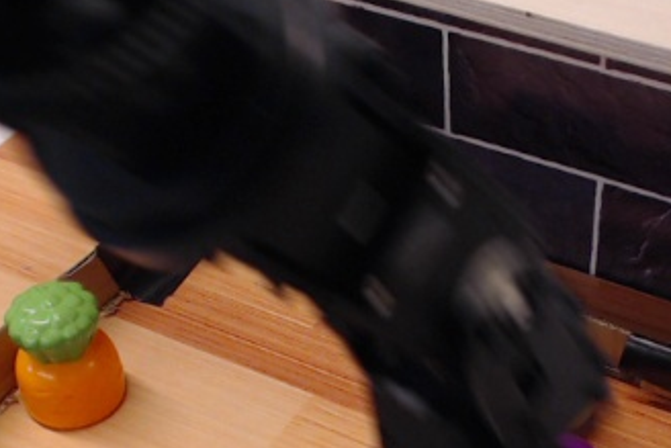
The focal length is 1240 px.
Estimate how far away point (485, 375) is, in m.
0.235
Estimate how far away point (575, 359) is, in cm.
26.1
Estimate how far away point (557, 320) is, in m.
0.247
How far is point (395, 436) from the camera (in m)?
0.274
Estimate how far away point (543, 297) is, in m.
0.238
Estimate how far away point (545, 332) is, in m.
0.245
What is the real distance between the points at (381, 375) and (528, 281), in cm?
4.4
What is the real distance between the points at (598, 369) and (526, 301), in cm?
4.1
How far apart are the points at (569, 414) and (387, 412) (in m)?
0.040
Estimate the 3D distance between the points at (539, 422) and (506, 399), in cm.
1.8
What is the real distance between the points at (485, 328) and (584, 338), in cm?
5.5
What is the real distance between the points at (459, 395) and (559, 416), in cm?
2.5
